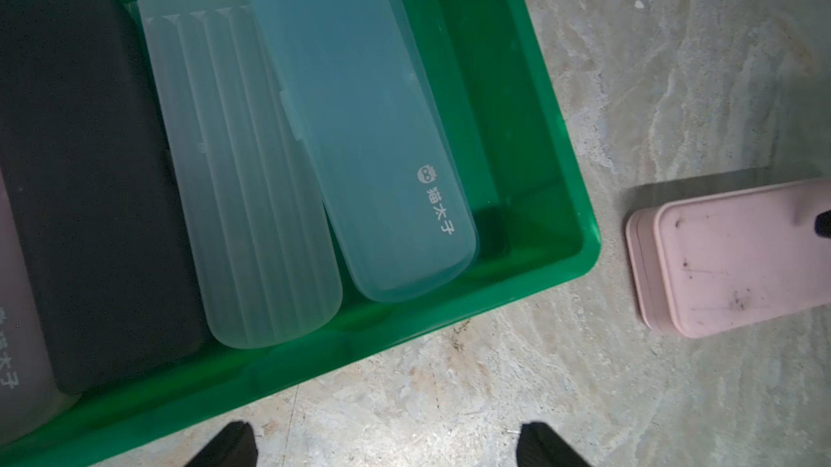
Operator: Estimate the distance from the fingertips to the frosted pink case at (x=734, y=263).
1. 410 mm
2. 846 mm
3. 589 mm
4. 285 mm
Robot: 4
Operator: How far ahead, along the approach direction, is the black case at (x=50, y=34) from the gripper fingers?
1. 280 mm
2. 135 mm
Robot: 2
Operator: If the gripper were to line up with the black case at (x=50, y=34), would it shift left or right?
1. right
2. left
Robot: 2
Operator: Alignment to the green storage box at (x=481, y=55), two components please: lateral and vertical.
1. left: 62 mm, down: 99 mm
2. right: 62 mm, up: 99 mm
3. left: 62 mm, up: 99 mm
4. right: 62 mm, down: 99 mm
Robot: 2
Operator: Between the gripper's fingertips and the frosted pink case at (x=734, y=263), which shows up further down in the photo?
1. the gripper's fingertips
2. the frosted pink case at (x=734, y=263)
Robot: 1
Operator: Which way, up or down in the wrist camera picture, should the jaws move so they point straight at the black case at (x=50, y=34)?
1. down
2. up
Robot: 2
